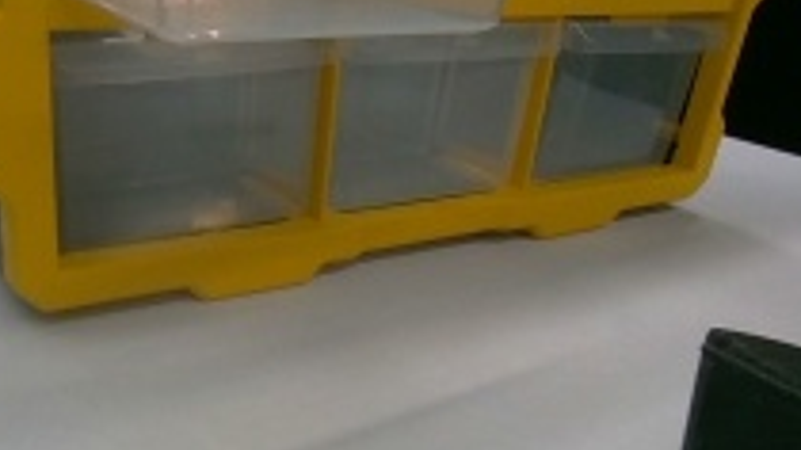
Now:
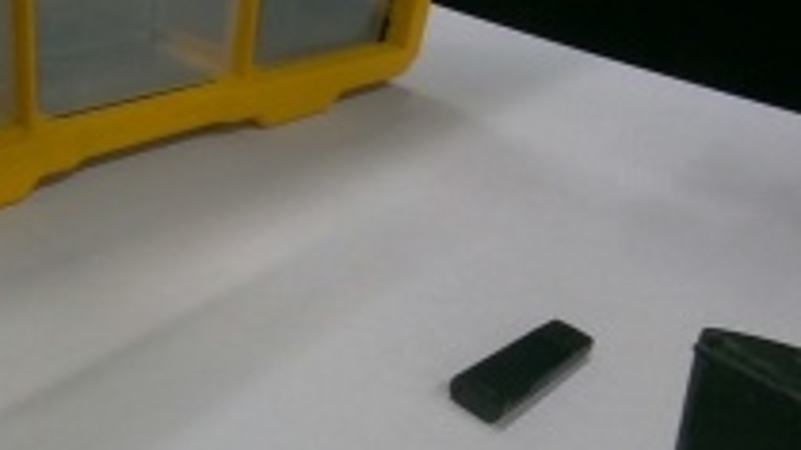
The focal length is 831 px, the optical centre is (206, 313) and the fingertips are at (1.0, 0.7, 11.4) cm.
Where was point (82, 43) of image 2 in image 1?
[365, 154]
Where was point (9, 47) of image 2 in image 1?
[308, 147]
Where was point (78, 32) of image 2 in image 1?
[362, 145]
